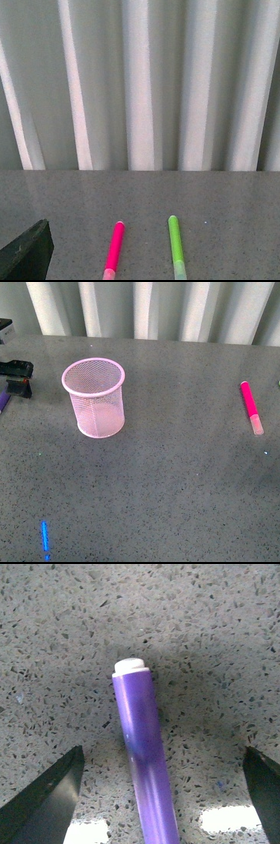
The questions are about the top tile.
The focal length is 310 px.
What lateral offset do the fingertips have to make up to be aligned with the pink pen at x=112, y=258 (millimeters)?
Best guess: 58 millimeters to the left.

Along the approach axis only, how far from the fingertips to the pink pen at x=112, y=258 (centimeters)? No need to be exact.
Something like 23 centimeters.

